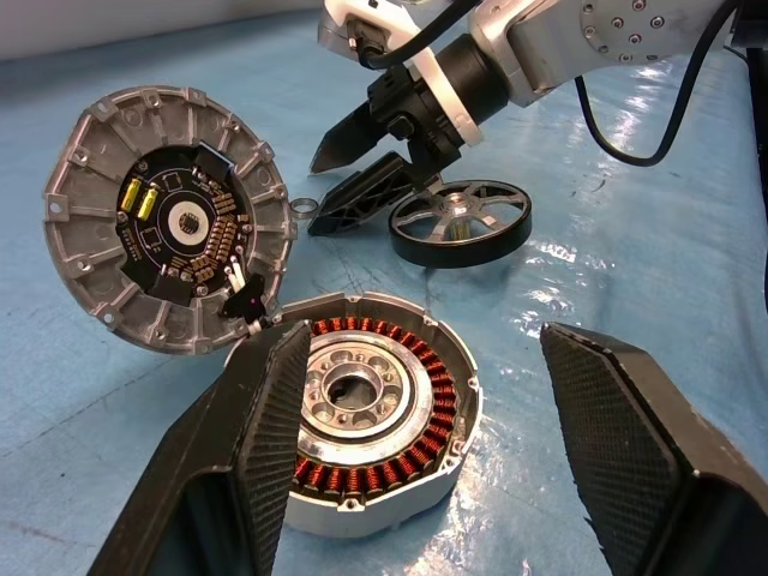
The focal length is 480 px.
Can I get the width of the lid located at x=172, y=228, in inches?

3.5 in

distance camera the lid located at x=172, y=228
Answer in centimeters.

16.3 cm

